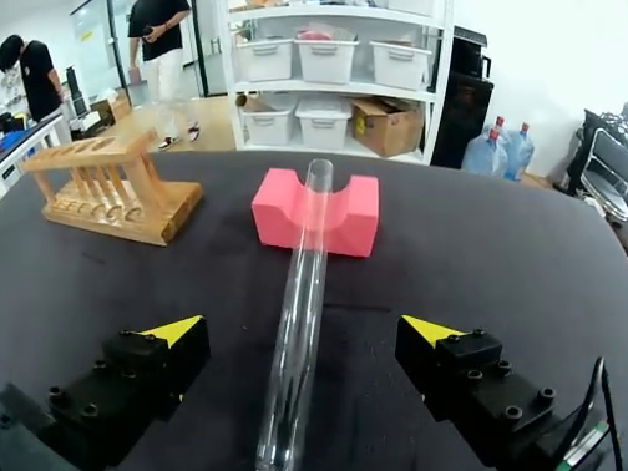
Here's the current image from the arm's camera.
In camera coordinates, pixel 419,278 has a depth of seventeen centimetres.
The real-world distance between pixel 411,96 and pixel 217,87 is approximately two hundred ninety-five centimetres.
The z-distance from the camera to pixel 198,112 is two hundred fifty-seven centimetres.
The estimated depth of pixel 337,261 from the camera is eighteen centimetres.
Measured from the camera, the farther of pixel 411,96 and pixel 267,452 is pixel 411,96.
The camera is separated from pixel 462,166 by one hundred thirty-four centimetres.
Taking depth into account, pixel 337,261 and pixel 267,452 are thirteen centimetres apart.
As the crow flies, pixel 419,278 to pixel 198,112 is three hundred twelve centimetres.
